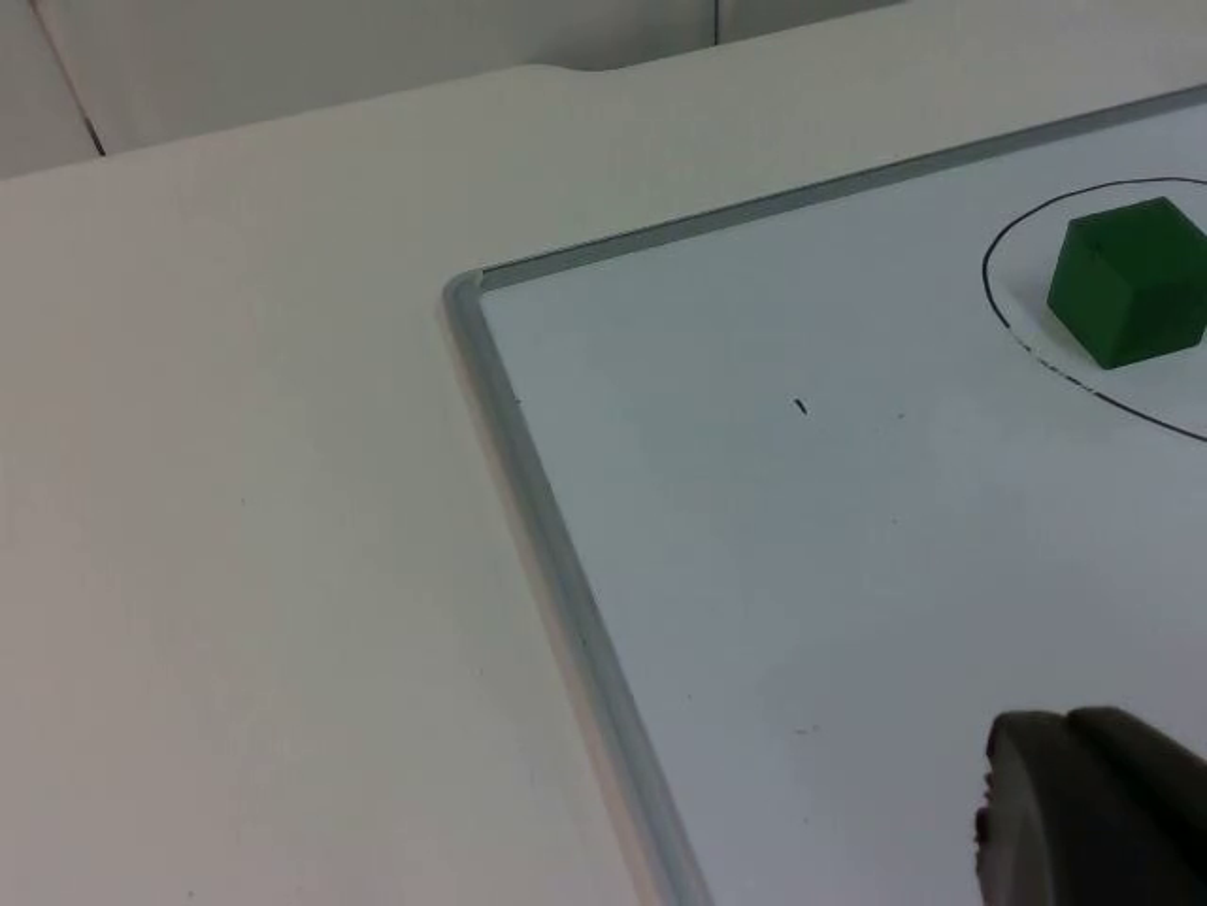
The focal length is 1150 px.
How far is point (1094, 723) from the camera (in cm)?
11.5
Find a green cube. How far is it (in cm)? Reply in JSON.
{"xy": [1128, 284], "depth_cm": 49.6}
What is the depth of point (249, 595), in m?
0.471
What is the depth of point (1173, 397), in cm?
51.4
